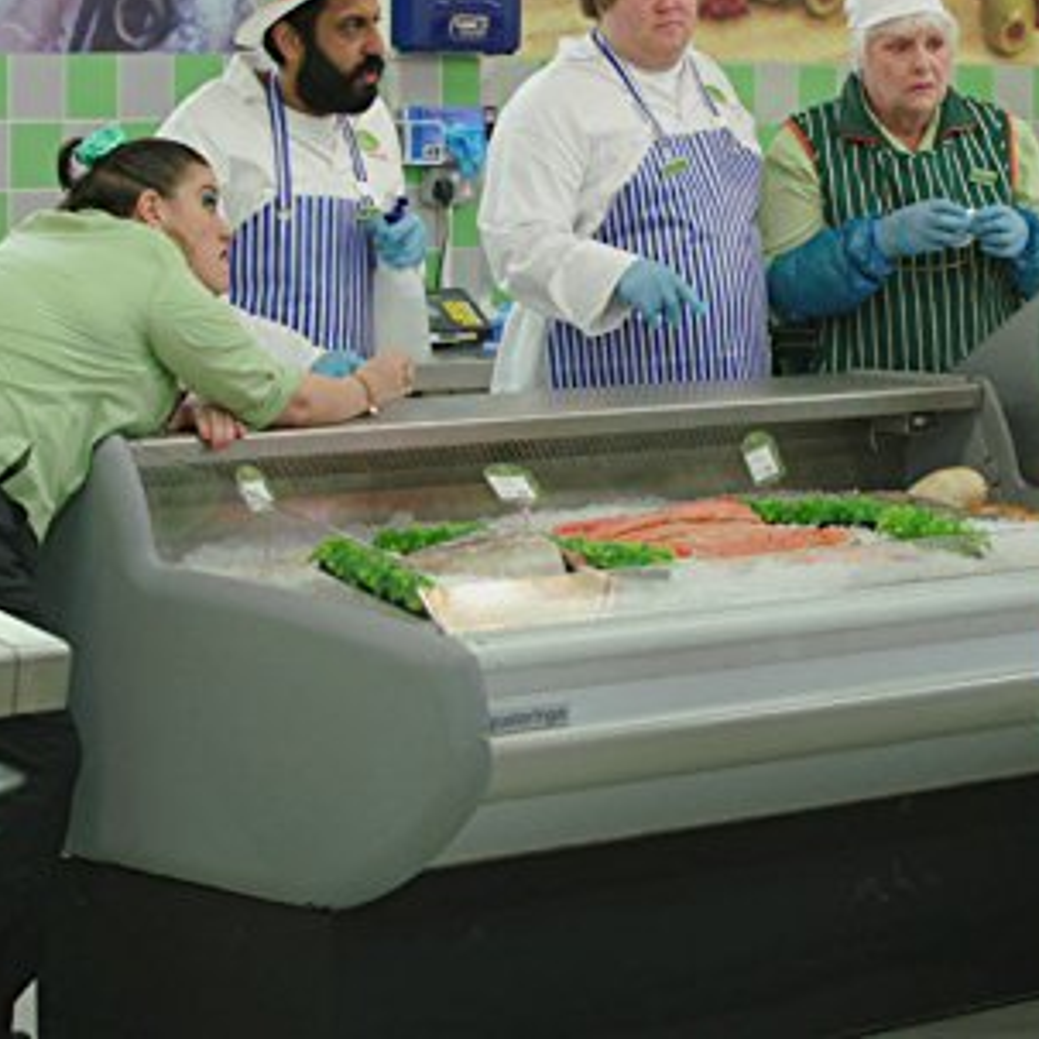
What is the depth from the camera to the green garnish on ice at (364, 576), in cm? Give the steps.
Opposite edges: (312, 556), (428, 611)
Real size parallel to the image plane ≈ 17.3 cm
Size in pixels = sqrt((428 - 312)^2 + (611 - 556)^2) = 128 px
Focal length ≈ 3020 px
Depth = focal length * real size / size in pixels = 3020 * 17.3 / 128 = 408.2 cm
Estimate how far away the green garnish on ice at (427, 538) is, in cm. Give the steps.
Opposite edges: (373, 546), (481, 524)
Real size parallel to the image plane ≈ 16.0 cm
Size in pixels = sqrt((481 - 373)^2 + (546 - 524)^2) = 110 px
Depth = focal length * real size / size in pixels = 3020 * 16.0 / 110 = 439.3 cm
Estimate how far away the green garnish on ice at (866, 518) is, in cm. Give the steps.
Opposite edges: (750, 498), (984, 533)
Real size parallel to the image plane ≈ 37.0 cm
Size in pixels = sqrt((984 - 750)^2 + (533 - 498)^2) = 237 px
Depth = focal length * real size / size in pixels = 3020 * 37.0 / 237 = 471.5 cm
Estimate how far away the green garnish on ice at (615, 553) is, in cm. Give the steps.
Opposite edges: (560, 551), (675, 559)
Real size parallel to the image plane ≈ 16.4 cm
Size in pixels = sqrt((675 - 560)^2 + (559 - 551)^2) = 115 px
Depth = focal length * real size / size in pixels = 3020 * 16.4 / 115 = 430.7 cm
